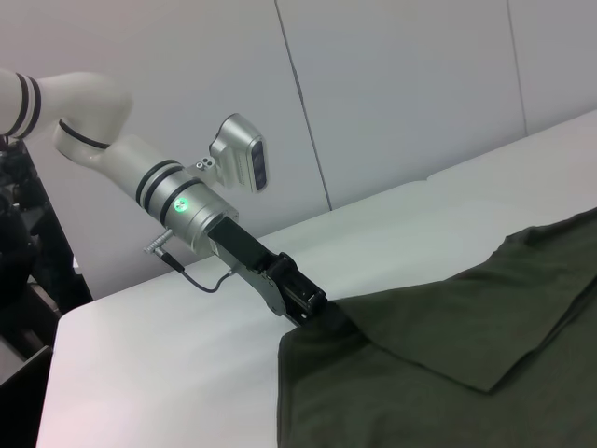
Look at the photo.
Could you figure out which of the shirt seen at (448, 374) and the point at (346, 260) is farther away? point at (346, 260)
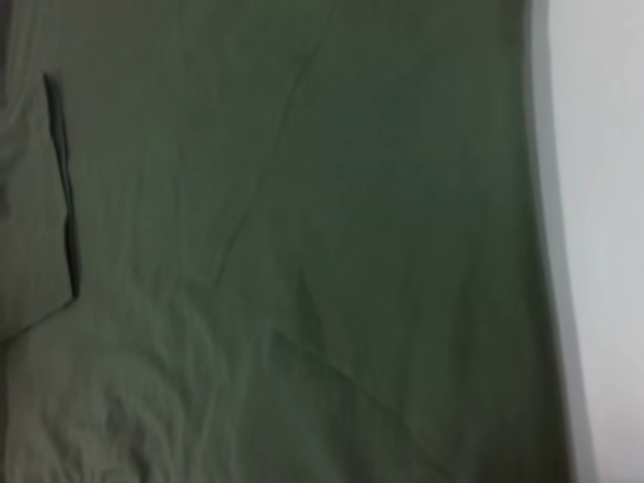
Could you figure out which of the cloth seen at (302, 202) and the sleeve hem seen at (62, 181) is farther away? sleeve hem
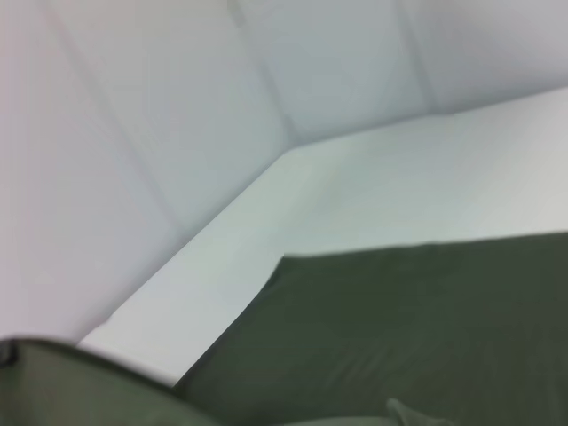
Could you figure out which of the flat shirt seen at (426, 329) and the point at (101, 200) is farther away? point at (101, 200)
